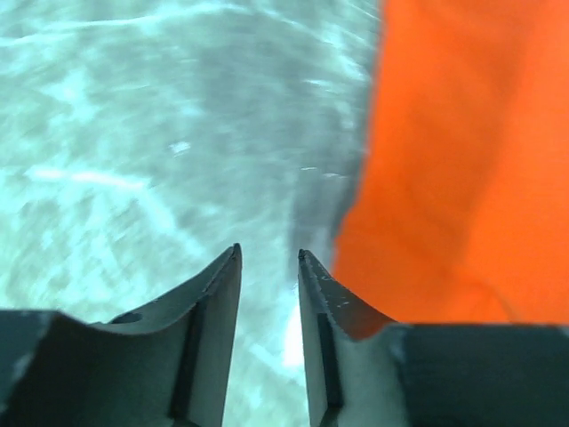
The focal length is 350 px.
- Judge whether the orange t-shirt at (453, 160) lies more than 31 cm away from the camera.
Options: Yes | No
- No
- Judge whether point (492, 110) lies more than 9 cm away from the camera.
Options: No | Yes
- Yes
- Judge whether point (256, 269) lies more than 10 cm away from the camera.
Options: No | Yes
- Yes
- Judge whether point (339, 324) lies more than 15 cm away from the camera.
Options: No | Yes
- No
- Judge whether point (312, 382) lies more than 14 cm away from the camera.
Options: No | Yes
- No
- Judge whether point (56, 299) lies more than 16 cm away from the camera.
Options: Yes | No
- Yes
